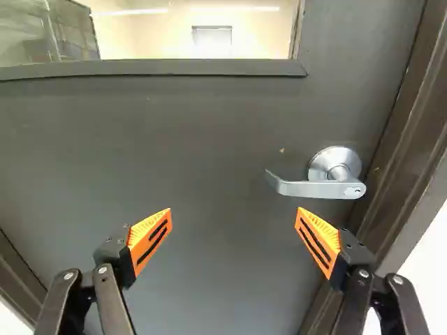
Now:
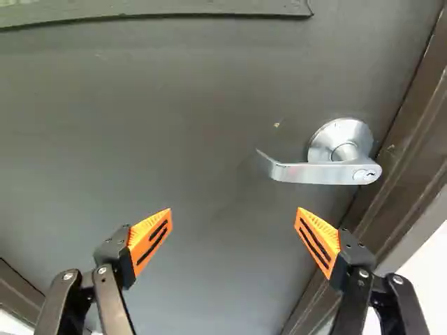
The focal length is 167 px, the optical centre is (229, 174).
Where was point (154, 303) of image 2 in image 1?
[163, 314]
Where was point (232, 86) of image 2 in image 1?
[248, 121]
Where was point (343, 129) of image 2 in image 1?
[336, 154]
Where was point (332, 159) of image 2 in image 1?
[328, 178]
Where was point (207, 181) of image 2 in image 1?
[224, 195]
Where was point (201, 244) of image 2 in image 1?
[215, 253]
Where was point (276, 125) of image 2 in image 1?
[282, 151]
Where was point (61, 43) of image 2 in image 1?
[122, 88]
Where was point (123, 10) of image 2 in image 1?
[173, 69]
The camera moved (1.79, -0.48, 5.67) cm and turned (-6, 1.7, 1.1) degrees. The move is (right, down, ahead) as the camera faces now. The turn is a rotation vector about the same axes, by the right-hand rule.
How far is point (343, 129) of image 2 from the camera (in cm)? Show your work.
In image 1: (336, 154)
Lens distortion: small
Corrected for the turn = (336, 154) rotated by (6, -1.7, -1.1) degrees = (330, 134)
Shift in x = 330 − 343 = -13 px
Pixels from centre = 330 − 229 = 101 px
Depth = (focal length × move right − pixels from centre × move ahead) ÷ shift = (167 × 1.79 − 101 × 5.67) ÷ (-13) = (298.93 − 572.67) ÷ (-13) = -273.74 ÷ (-13) = 21.1 cm
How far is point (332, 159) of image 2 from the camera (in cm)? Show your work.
In image 1: (328, 178)
Lens distortion: small
Corrected for the turn = (328, 178) rotated by (6, -1.7, -1.1) degrees = (322, 159)
Shift in x = 322 − 332 = -10 px
Pixels from centre = 322 − 229 = 93 px
Depth = (focal length × move right − pixels from centre × move ahead) ÷ shift = (167 × 1.79 − 93 × 5.67) ÷ (-10) = (298.93 − 527.31) ÷ (-10) = -228.38 ÷ (-10) = 22.8 cm
